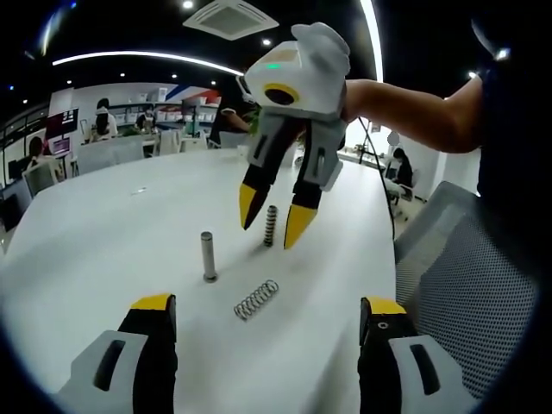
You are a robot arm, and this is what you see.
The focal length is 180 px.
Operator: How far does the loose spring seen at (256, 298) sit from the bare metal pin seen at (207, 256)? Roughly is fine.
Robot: 6cm
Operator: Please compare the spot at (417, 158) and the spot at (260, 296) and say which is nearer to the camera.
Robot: the spot at (260, 296)
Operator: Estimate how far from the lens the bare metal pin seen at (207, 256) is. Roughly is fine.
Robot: 17cm
